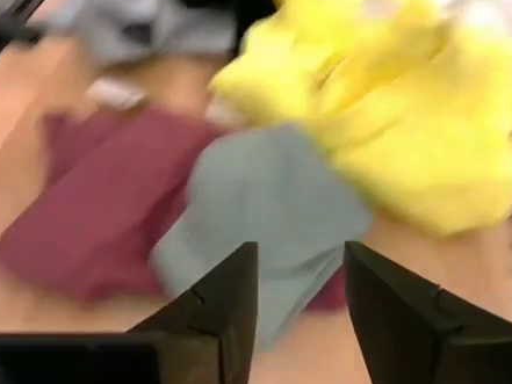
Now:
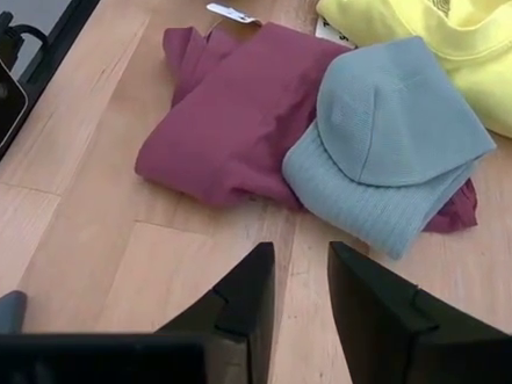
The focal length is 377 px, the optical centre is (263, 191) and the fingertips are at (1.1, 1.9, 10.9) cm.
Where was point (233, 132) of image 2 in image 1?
[100, 223]
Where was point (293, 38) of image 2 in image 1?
[171, 124]
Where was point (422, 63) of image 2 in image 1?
[297, 147]
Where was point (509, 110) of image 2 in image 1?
[386, 188]
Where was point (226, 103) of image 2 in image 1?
[96, 192]
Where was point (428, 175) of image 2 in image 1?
[304, 258]
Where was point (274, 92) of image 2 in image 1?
[148, 178]
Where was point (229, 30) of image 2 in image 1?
[111, 111]
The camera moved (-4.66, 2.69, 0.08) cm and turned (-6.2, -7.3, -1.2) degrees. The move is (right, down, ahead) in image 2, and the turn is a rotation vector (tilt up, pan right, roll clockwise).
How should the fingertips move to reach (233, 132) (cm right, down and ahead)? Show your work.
In image 1: (100, 223)
Lens distortion: small
Corrected for the turn = (100, 223) rotated by (6.2, 7.3, 1.2) degrees = (155, 179)
Shift in x = 155 − 233 = -78 px
Pixels from centre = 155 − 263 = -108 px
Depth = (focal length × move right − pixels from centre × move ahead) / shift = (377 × (-4.66) − (-108) × 0.08) / (-78) = (-1756.82 − (-8.64)) / (-78) = -1748.18 / (-78) = 22.4 cm
Right of the camera = (x − centre x) × depth / focal length = (233 − 263) × 22.4 / 377 = -1.8 cm
Down from the camera = (y − centre y) × depth / focal length = (132 − 191) × 22.4 / 377 = -3.5 cm
From the fingertips = (right, down, depth) − fingertips = (-1.8, -3.5, 22.4) − (1.1, 1.9, 10.9) = (-2.9, -5.4, 11.5) cm
Between the fingers? no
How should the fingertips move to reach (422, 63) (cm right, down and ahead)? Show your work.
In image 1: (297, 147)
Lens distortion: small
Corrected for the turn = (297, 147) rotated by (6.2, 7.3, 1.2) degrees = (349, 105)
Shift in x = 349 − 422 = -73 px
Pixels from centre = 349 − 263 = 86 px
Depth = (focal length × move right − pixels from centre × move ahead) / shift = (377 × (-4.66) − 86 × 0.08) / (-73) = (-1756.82 − 6.88) / (-73) = -1763.7 / (-73) = 24.2 cm
Right of the camera = (x − centre x) × depth / focal length = (422 − 263) × 24.2 / 377 = 10.2 cm
Down from the camera = (y − centre y) × depth / focal length = (63 − 191) × 24.2 / 377 = -8.2 cm
From the fingertips = (right, down, depth) − fingertips = (10.2, -8.2, 24.2) − (1.1, 1.9, 10.9) = (9.1, -10.1, 13.3) cm
Between the fingers? no
